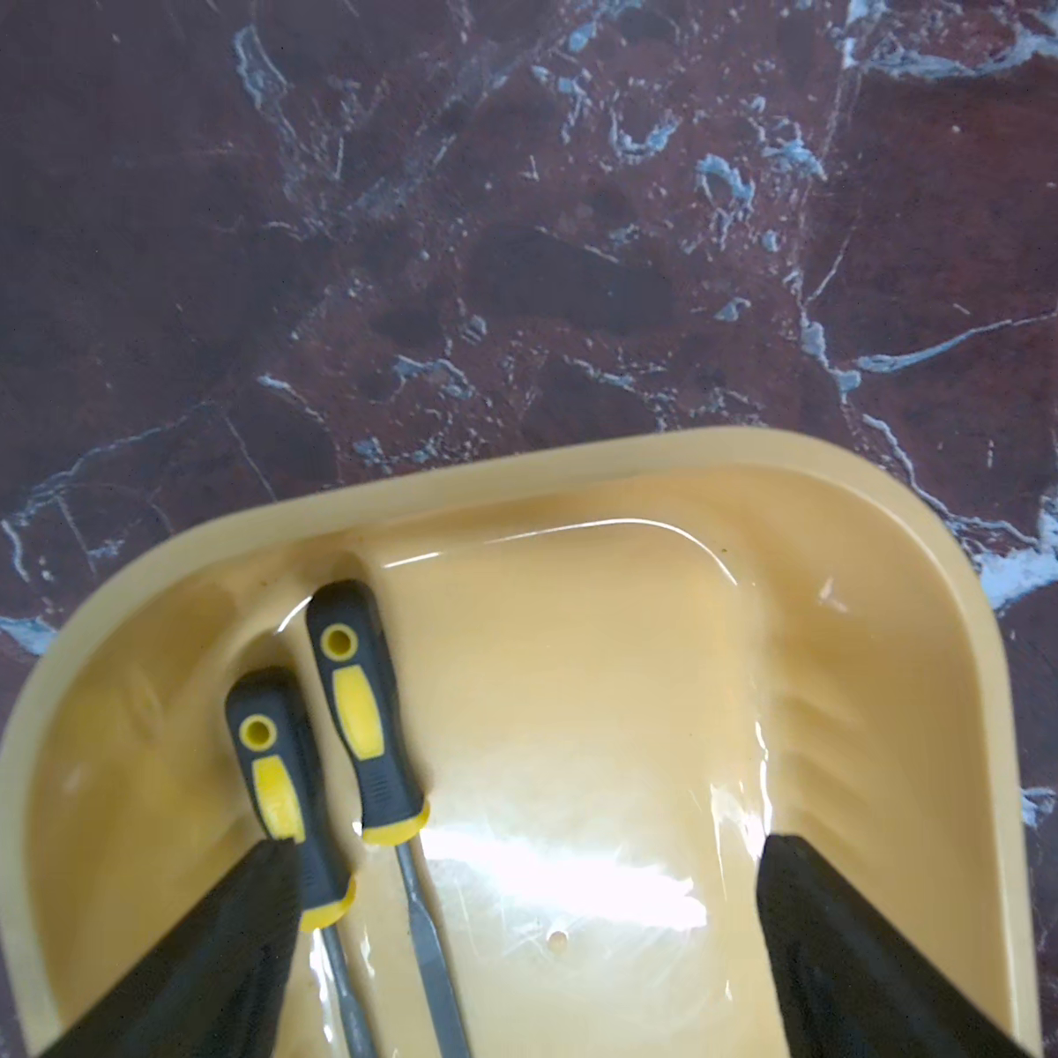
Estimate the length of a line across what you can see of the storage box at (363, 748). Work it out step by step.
Actual span ≈ 16.2 cm
Edges: (0, 754), (1013, 738)
Span in pixels = sqrt((1013 - 0)^2 + (754 - 738)^2) = 1013 px
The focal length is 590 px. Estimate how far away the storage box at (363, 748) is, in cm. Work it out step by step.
Distance = focal length * actual span / span in pixels = 590 * 16.2 / 1013 = 9.4 cm
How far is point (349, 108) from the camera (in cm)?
14.5
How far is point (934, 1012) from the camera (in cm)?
6.1
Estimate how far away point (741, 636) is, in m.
0.159
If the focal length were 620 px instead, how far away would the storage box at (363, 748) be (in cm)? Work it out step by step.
Distance = focal length * actual span / span in pixels = 620 * 16.2 / 1013 = 9.9 cm
